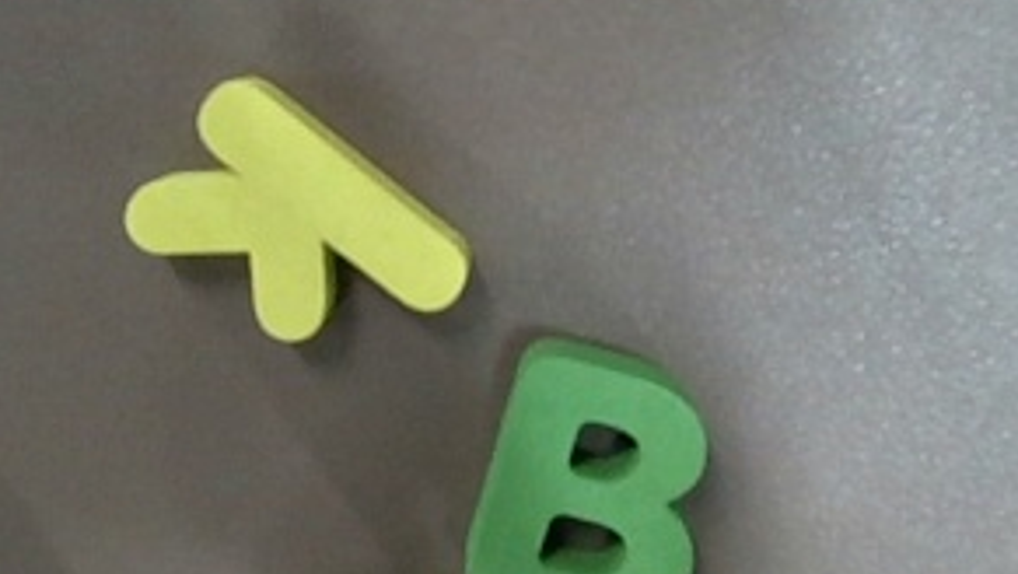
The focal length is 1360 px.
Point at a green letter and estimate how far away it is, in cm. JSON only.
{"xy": [578, 390], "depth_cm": 14.9}
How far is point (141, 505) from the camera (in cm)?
16.2
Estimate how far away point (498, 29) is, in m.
0.145
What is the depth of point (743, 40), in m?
0.144
